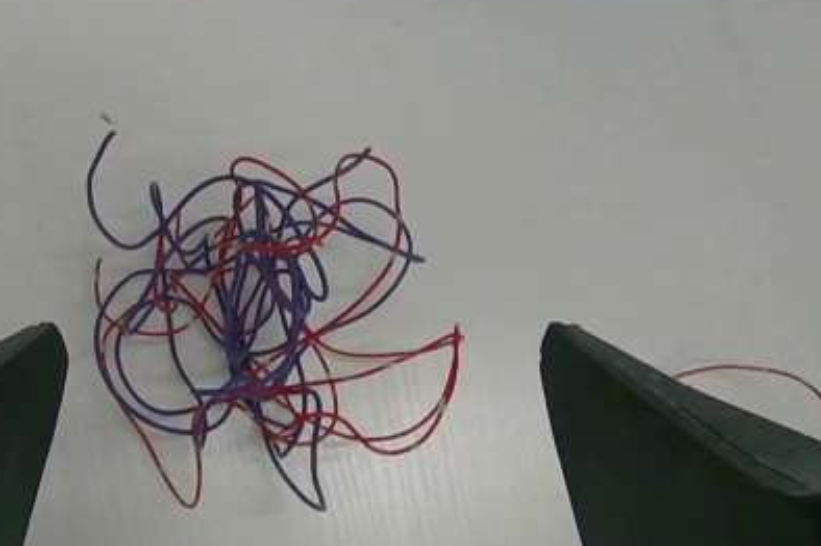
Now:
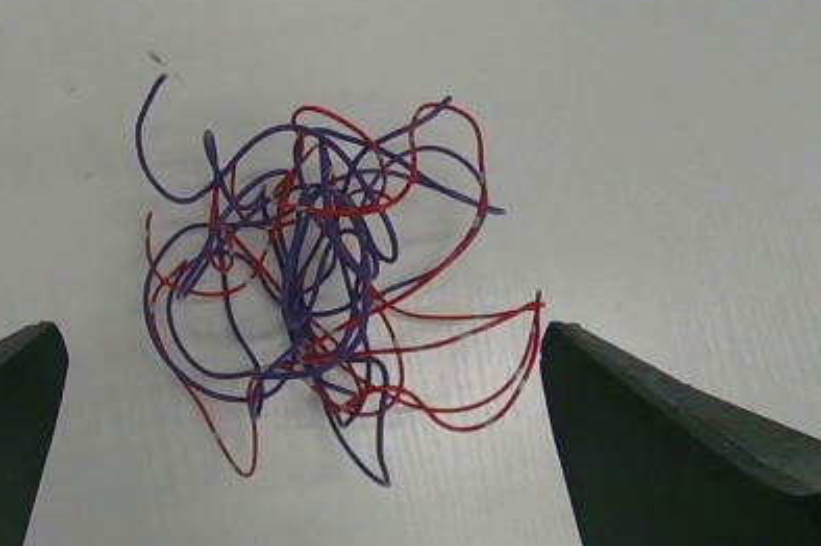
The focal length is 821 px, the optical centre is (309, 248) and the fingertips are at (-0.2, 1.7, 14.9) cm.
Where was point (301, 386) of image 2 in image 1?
[242, 419]
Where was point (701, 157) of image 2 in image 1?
[599, 207]
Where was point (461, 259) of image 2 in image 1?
[386, 298]
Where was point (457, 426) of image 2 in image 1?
[388, 450]
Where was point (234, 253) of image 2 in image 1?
[178, 297]
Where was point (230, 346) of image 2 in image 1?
[175, 385]
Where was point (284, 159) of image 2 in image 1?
[224, 207]
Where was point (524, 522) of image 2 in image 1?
[452, 544]
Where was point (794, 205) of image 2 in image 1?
[686, 251]
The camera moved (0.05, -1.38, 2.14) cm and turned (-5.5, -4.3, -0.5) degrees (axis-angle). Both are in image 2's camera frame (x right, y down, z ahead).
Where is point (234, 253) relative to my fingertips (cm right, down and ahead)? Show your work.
In image 1: (178, 297)
Lens distortion: small
Without the rotation = (178, 297) rotated by (5.5, 4.3, 0.5) degrees = (241, 217)
Parallax in y = 217 − 253 = -36 px
Pixels from centre = 217 − 248 = -31 px
Depth = (focal length × move down − pixels from centre × move ahead) ÷ parallax = (821 × (-1.38) − (-31) × 2.14) ÷ (-36) = (-1132.98 − (-66.34)) ÷ (-36) = -1066.64 ÷ (-36) = 29.6 cm
Right of the camera = (x − centre x) × depth ÷ focal length = (234 − 309) × 29.6 ÷ 821 = -2.7 cm
Down from the camera = (y − centre y) × depth ÷ focal length = (253 − 248) × 29.6 ÷ 821 = 0.2 cm
Offset = (right, down, depth) − fingertips = (-2.7, 0.2, 29.6) − (-0.2, 1.7, 14.9) = (-2.5, -1.5, 14.7) cm
If I closed now, would that point be between the fingertips? no
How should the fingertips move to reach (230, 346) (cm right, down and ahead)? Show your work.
In image 1: (175, 385)
Lens distortion: small
Without the rotation = (175, 385) rotated by (5.5, 4.3, 0.5) degrees = (238, 303)
Parallax in y = 303 − 346 = -43 px
Pixels from centre = 303 − 248 = 55 px
Depth = (focal length × move down − pixels from centre × move ahead) ÷ parallax = (821 × (-1.38) − 55 × 2.14) ÷ (-43) = (-1132.98 − 117.7) ÷ (-43) = -1250.68 ÷ (-43) = 29.1 cm
Right of the camera = (x − centre x) × depth ÷ focal length = (230 − 309) × 29.1 ÷ 821 = -2.8 cm
Down from the camera = (y − centre y) × depth ÷ focal length = (346 − 248) × 29.1 ÷ 821 = 3.5 cm
Offset = (right, down, depth) − fingertips = (-2.8, 3.5, 29.1) − (-0.2, 1.7, 14.9) = (-2.6, 1.8, 14.2) cm
If I closed now, would that point be between the fingertips? no
